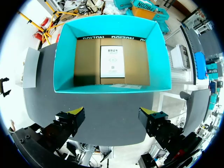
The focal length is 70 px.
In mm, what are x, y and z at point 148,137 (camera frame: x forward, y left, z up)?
(1121, -767, -1167)

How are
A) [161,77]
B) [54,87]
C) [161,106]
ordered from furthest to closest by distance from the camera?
[161,106] > [161,77] > [54,87]

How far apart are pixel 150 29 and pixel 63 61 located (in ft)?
1.328

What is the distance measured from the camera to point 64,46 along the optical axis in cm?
22.9

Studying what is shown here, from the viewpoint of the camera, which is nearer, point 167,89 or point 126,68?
point 167,89

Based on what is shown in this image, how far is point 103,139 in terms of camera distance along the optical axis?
354mm

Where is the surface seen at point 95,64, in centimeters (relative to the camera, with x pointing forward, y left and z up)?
(34.3, 8.4, 9.1)

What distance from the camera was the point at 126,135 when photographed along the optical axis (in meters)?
0.357

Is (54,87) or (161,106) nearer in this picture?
(54,87)

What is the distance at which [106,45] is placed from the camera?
34.2cm

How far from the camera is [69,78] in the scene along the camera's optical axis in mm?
291

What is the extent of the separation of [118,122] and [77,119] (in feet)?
1.061

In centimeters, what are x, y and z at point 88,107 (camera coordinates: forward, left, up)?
(34.8, 12.0, -12.2)

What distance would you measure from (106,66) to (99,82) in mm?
80

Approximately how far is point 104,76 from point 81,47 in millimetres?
201

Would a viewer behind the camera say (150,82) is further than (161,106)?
No

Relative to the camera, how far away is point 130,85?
0.989ft

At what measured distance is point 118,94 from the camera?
1.151 ft

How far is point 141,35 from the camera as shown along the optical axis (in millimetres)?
296

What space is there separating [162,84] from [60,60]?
15.88 inches

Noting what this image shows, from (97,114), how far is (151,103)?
0.295 meters

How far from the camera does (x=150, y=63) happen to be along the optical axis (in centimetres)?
32.7

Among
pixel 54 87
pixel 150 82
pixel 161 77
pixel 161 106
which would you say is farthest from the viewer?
pixel 161 106
